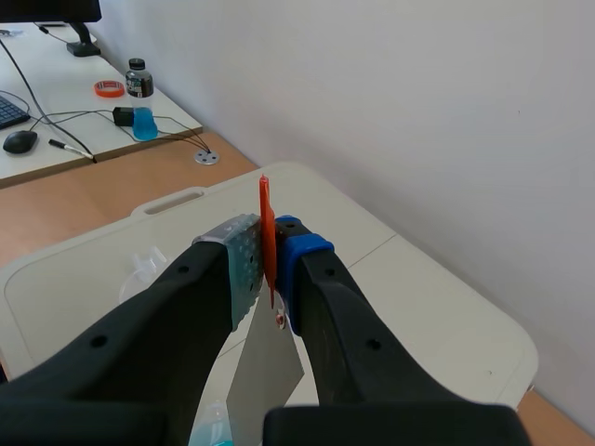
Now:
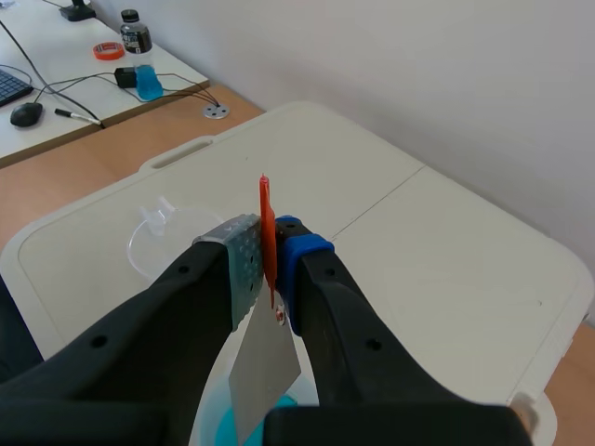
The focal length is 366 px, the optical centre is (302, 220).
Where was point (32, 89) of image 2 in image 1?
[28, 118]
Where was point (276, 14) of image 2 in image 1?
[273, 80]
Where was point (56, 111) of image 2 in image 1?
[50, 141]
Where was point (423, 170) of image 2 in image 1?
[395, 238]
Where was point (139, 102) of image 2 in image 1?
[133, 141]
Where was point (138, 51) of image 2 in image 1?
[139, 95]
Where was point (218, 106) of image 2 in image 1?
[209, 152]
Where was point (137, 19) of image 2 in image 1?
[143, 68]
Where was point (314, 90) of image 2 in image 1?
[302, 150]
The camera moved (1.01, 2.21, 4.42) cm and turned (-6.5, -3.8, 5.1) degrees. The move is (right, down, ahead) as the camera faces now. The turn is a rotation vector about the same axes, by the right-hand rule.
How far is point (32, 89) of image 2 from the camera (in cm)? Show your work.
Same point in image 1: (28, 118)
Lens distortion: too large to triangulate
Depth by eye ≈ 100.9 cm
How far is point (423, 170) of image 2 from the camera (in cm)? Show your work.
Same point in image 1: (395, 238)
Lens distortion: small
With the camera's turn undone = (395, 238) rotated by (6.5, 3.8, -5.1) degrees = (421, 187)
Parallax in y = 187 − 170 = 17 px
Pixels from centre = 187 − 220 = -33 px
Depth = (focal length × move down − pixels from centre × move ahead) / parallax = (366 × 2.21 − (-33) × 4.42) / 17 = (808.86 − (-145.86)) / 17 = 954.72 / 17 = 56.2 cm
